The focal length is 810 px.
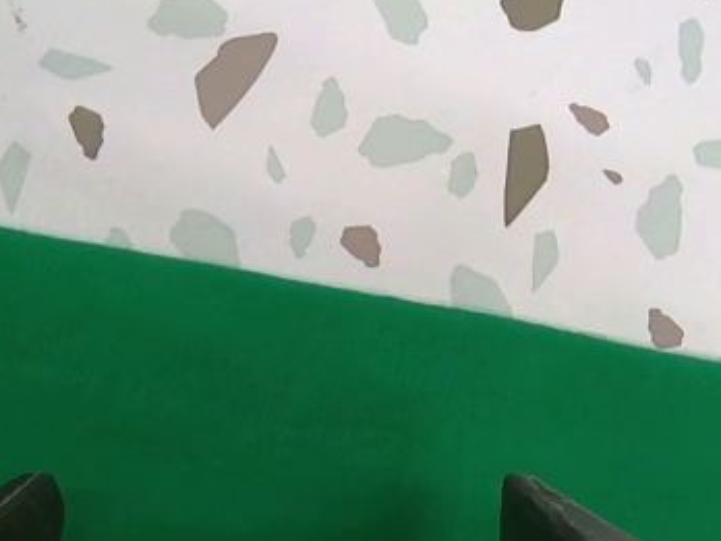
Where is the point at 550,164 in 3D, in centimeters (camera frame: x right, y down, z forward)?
(4.6, -2.5, 20.6)

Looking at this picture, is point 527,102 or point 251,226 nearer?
point 251,226

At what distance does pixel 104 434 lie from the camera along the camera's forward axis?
0.17 m

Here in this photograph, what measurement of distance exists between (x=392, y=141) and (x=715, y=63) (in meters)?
0.09

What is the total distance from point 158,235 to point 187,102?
32 millimetres

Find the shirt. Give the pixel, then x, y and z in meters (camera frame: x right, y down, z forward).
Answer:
(268, 417), at (-0.020, 0.032, 0.173)

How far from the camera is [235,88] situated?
19.3cm

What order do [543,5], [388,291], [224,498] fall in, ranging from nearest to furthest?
[224,498] → [388,291] → [543,5]

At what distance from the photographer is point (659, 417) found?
7.55 inches

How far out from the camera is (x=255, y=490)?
0.554 ft

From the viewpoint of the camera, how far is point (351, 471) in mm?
174

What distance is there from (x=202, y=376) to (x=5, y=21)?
0.303 ft

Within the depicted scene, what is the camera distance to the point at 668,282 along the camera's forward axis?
20.5cm

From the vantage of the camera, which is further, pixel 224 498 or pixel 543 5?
pixel 543 5

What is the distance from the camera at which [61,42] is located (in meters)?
0.19

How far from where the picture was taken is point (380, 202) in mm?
194

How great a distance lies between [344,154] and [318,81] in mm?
19

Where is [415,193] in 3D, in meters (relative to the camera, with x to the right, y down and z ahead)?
(0.013, -0.018, 0.197)
